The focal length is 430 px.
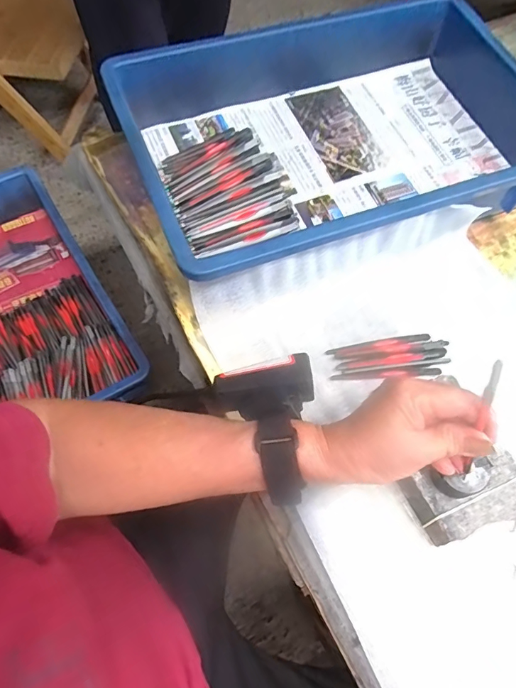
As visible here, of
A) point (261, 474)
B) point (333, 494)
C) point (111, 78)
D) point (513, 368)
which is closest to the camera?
point (261, 474)

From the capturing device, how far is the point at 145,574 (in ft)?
1.151

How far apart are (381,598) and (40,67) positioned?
3.764 feet

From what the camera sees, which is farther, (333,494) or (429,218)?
(429,218)

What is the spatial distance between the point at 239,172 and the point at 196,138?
11.7 centimetres

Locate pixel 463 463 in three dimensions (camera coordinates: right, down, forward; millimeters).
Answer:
(143, 84, 288)

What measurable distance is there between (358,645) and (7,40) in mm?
1320

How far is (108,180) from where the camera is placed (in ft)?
1.731

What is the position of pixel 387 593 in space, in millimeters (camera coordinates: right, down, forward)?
(101, 194, 314)

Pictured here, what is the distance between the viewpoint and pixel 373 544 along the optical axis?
328mm

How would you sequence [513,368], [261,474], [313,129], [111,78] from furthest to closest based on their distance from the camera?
1. [313,129]
2. [111,78]
3. [513,368]
4. [261,474]

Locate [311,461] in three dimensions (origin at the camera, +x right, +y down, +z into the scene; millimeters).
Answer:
(35, 77, 275)

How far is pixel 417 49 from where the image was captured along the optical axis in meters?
0.589

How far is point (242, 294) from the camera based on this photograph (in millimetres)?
412

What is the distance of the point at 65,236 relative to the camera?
709mm

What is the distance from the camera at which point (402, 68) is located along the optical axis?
590 mm

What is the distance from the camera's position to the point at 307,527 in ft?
1.064

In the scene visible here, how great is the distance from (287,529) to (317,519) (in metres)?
0.035

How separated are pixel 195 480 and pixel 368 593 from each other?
165mm

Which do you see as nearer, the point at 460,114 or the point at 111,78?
the point at 111,78

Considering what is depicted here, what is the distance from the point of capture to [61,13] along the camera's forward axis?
107.6 centimetres

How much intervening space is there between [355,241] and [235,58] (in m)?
0.268

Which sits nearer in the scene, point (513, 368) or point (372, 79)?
point (513, 368)
